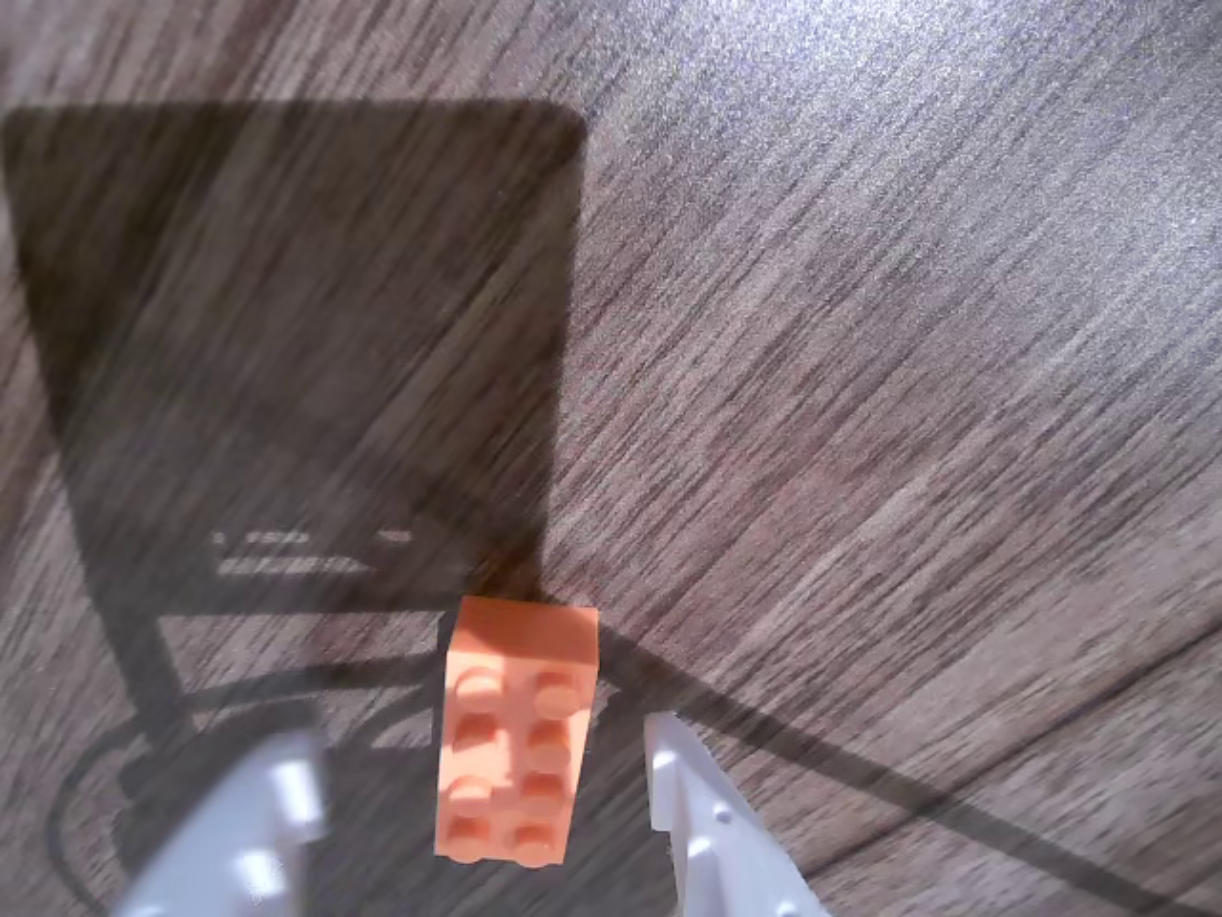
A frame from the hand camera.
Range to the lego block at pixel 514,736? Roughly 8.4 cm.
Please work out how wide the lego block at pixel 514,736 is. The lego block at pixel 514,736: about 1.8 cm.
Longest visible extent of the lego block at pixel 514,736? Best guess, 3.5 cm.
